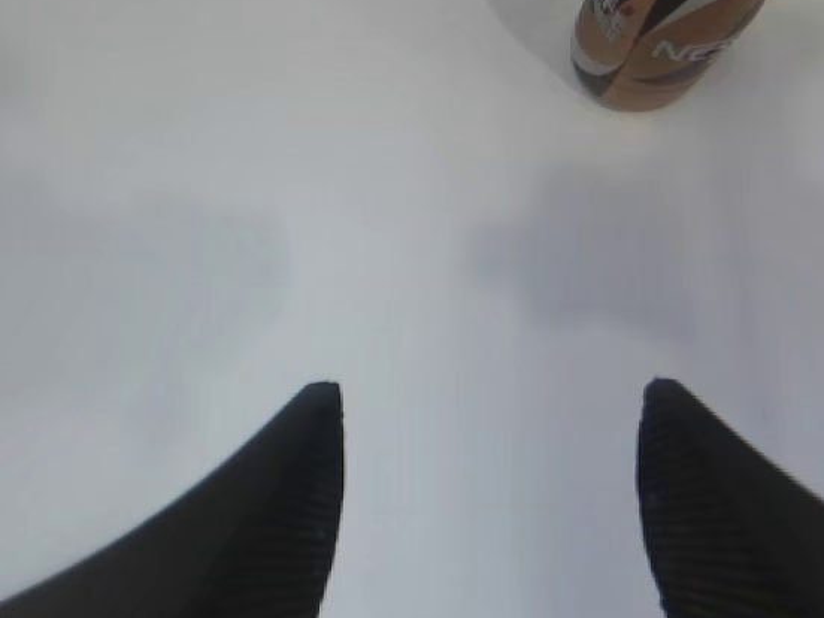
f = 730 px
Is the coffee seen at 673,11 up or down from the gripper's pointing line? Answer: Up.
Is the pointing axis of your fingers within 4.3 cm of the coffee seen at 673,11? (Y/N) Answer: N.
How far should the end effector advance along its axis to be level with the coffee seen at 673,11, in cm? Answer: About 15.5 cm.
